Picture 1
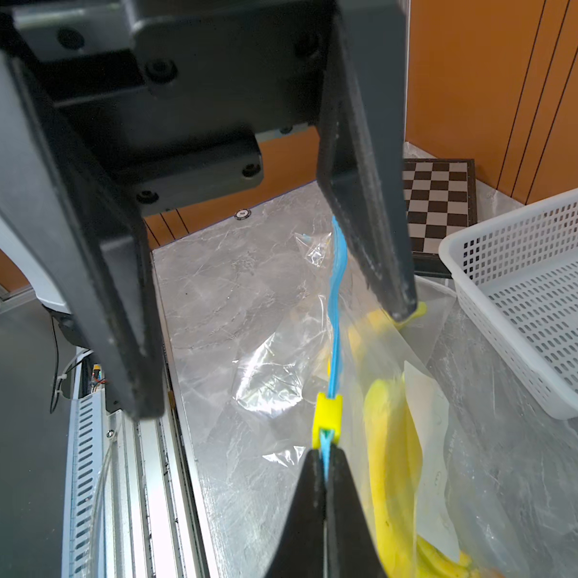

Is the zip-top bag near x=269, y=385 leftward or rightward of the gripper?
Left.
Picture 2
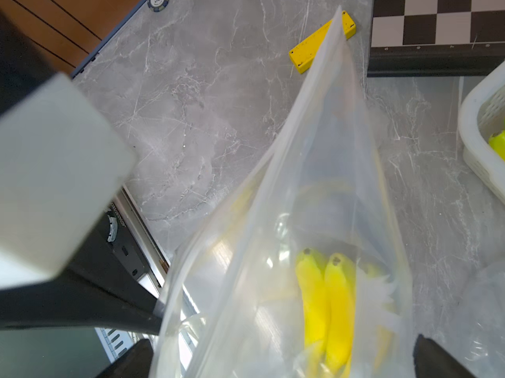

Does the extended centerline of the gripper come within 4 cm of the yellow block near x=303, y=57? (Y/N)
N.
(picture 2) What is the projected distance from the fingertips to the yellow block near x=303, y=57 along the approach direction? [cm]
34.7 cm.
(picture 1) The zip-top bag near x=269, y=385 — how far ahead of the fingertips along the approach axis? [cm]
29.3 cm.
